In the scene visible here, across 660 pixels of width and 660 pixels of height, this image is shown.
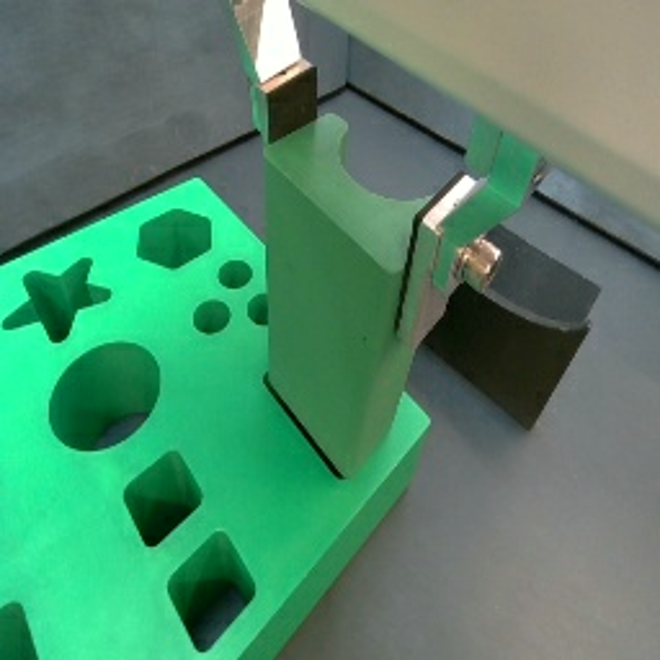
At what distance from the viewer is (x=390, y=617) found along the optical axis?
0.658 feet

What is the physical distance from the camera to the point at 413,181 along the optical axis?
43.2cm

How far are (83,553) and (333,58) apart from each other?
0.51 metres

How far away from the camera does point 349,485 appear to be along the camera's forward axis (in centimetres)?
18.4

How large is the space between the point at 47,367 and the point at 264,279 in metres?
0.12

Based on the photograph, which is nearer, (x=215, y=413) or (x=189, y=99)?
(x=215, y=413)

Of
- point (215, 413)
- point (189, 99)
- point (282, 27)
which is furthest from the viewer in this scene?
point (189, 99)

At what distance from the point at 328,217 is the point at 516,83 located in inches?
2.60

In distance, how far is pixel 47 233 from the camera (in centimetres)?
33.7

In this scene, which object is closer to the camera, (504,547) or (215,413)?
(215,413)

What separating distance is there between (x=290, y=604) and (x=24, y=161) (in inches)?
13.28

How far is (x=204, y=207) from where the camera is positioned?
292 mm

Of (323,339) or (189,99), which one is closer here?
(323,339)

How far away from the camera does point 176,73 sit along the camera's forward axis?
1.324 ft

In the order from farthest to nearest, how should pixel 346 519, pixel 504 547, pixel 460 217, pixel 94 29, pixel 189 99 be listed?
pixel 189 99 → pixel 94 29 → pixel 504 547 → pixel 346 519 → pixel 460 217

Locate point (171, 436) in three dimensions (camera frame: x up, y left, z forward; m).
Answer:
(-0.037, 0.071, 0.190)

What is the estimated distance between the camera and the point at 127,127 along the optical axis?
0.38 metres

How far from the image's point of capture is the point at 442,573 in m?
0.21

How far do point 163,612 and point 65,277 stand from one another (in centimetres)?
17.3

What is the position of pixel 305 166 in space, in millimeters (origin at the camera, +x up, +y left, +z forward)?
(41, 5, 132)

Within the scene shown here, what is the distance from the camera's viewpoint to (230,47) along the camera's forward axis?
17.21 inches

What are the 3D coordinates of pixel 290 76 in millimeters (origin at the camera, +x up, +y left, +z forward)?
(63, 11, 132)
